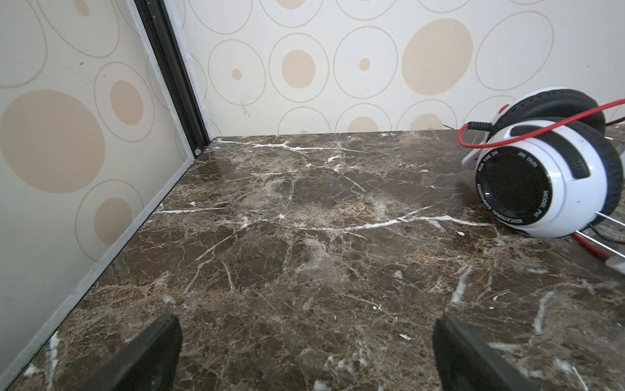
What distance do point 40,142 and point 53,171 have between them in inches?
1.19

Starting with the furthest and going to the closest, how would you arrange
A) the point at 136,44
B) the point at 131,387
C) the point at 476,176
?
the point at 136,44 → the point at 476,176 → the point at 131,387

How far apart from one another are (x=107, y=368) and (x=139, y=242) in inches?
10.38

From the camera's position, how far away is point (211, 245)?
0.277m

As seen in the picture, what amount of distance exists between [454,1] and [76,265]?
0.588m

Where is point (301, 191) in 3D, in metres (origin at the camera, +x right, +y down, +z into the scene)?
(-0.014, -0.005, 0.333)

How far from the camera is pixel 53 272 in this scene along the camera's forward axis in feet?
0.898

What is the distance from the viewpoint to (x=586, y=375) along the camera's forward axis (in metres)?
0.171

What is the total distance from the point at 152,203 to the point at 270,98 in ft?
0.851

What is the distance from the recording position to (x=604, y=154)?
0.616 feet

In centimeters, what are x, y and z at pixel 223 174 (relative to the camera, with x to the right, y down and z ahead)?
(-13.3, -3.0, 38.0)

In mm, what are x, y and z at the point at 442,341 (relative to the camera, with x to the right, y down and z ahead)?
(44, 46, 91)

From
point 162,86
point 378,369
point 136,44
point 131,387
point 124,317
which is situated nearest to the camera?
point 131,387

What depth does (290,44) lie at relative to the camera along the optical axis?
41.0cm

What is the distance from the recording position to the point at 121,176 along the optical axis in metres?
0.353

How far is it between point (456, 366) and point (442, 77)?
1.447 feet

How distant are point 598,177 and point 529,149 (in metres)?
0.043

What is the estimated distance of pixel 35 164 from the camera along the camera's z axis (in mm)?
254

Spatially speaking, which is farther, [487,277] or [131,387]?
[487,277]

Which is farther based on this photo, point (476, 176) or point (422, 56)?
point (422, 56)

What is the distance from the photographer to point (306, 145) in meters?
0.425

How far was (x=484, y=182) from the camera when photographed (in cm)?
24.6
